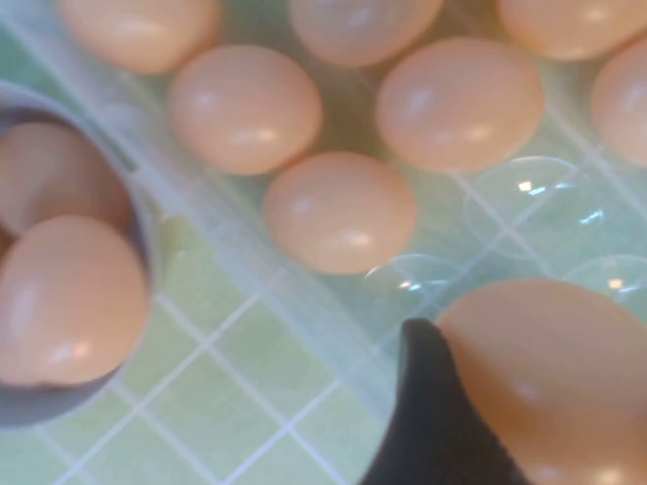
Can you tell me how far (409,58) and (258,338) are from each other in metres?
0.125

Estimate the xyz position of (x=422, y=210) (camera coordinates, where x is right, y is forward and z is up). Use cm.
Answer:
(4.1, 23.6, 1.5)

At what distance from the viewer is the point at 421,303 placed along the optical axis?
0.241 m

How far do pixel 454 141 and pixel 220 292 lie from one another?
4.43 inches

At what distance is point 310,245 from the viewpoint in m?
0.204

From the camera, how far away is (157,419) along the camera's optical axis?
0.261 metres

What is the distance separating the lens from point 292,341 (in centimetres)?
25.0

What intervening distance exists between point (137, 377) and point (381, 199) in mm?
133

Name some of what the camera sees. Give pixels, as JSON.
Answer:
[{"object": "held egg", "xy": [551, 374]}]

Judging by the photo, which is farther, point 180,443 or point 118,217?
point 180,443

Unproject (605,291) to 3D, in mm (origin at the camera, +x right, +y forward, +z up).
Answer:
(109, 232, -16)

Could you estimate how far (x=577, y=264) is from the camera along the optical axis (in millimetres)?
232

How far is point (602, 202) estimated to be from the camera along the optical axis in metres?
0.227

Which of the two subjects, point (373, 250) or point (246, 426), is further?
point (246, 426)

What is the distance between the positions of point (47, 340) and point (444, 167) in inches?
5.30

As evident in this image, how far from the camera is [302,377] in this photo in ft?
0.826

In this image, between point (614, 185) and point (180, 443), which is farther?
point (180, 443)

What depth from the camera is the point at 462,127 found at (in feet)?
0.632
